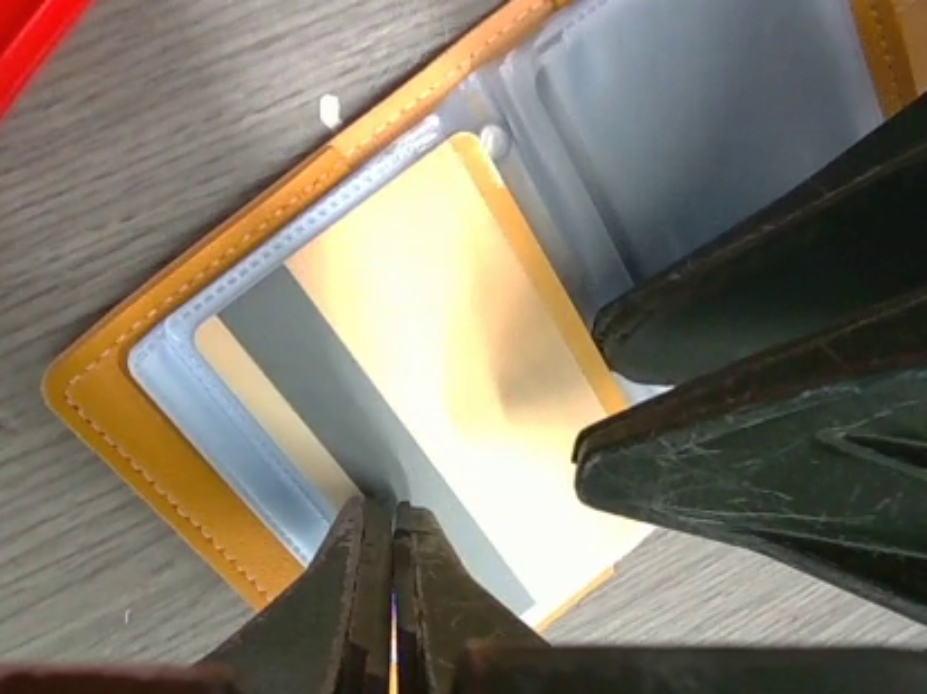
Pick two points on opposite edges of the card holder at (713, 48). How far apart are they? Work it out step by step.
Actual size ≈ 15.9 cm
Opposite edges: (208, 560), (894, 26)
Apparent size = √((894 − 208)² + (560 − 26)²) = 869 px
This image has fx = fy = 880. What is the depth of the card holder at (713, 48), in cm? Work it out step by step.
Distance from the camera = focal length × actual size ÷ apparent size = 880 × 15.9 ÷ 869 = 16.1 cm
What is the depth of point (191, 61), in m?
0.13
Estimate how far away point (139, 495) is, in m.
0.15
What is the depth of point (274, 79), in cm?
13.1
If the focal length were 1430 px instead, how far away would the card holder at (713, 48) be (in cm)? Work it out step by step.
Distance from the camera = focal length × actual size ÷ apparent size = 1430 × 15.9 ÷ 869 = 26.2 cm
